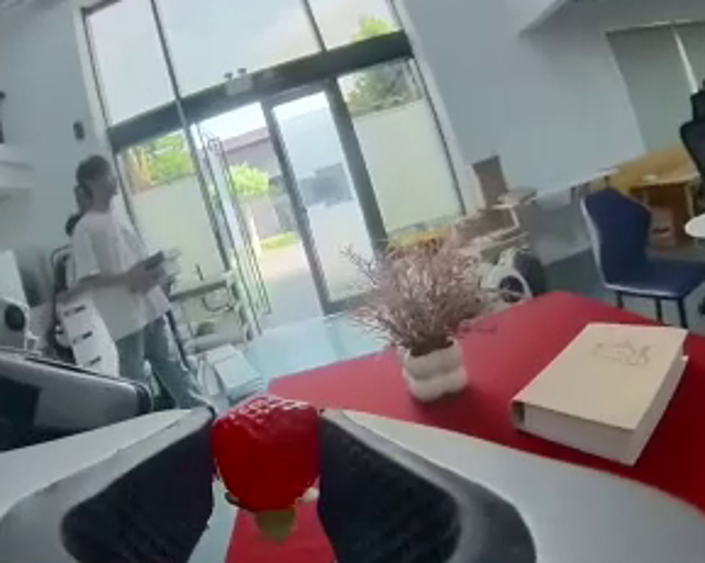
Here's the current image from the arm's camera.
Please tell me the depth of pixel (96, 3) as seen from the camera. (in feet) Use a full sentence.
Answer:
By my estimate, pixel (96, 3) is 9.7 feet from the camera.
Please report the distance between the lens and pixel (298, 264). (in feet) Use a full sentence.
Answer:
The camera sees pixel (298, 264) at a depth of 12.8 feet.
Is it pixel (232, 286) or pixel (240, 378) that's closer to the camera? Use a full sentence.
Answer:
Of pixel (232, 286) and pixel (240, 378), nearest the camera position is pixel (240, 378).
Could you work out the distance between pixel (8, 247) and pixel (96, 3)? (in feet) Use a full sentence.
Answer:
The direct distance between pixel (8, 247) and pixel (96, 3) works out to 10.5 feet.
